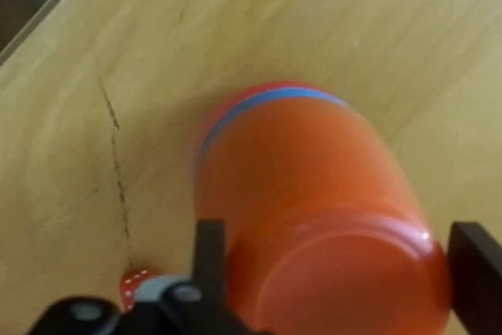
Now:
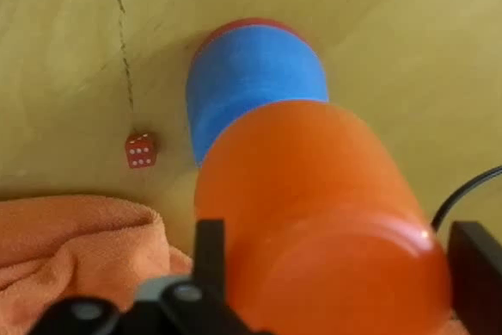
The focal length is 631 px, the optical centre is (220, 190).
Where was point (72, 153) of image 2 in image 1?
[55, 295]
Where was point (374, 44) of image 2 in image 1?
[418, 157]
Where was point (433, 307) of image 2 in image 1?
moved
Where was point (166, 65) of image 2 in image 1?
[169, 187]
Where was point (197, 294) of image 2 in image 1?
on the gripper
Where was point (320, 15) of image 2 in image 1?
hidden
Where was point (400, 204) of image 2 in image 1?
moved
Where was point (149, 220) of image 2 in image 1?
out of view
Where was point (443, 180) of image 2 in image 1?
out of view
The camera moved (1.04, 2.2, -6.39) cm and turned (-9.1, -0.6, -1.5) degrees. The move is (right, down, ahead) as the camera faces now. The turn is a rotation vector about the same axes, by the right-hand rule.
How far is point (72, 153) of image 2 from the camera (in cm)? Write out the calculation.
Same point in image 1: (55, 295)
Lens distortion: small
Without the rotation = (55, 295) rotated by (9.1, 0.6, 1.5) degrees = (63, 190)
Shift in y = 190 - 153 = 37 px
Pixels from centre = 190 - 190 = 0 px
Depth = (focal length * move down - pixels from centre * move ahead) / shift = (631 * 2.2 - 0 * (-6.39)) / 37 = (1388.2 - 0) / 37 = 1388.2 / 37 = 37.5 cm
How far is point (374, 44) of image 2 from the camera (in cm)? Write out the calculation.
Same point in image 1: (418, 157)
Lens distortion: small
Without the rotation = (418, 157) rotated by (9.1, 0.6, 1.5) degrees = (432, 60)
Shift in x = 432 - 374 = 58 px
Pixels from centre = 432 - 220 = 212 px
Depth = (focal length * move right - pixels from centre * move ahead) / shift = (631 * 1.04 - 212 * (-6.39)) / 58 = (656.24 - (-1354.68)) / 58 = 2010.92 / 58 = 34.7 cm
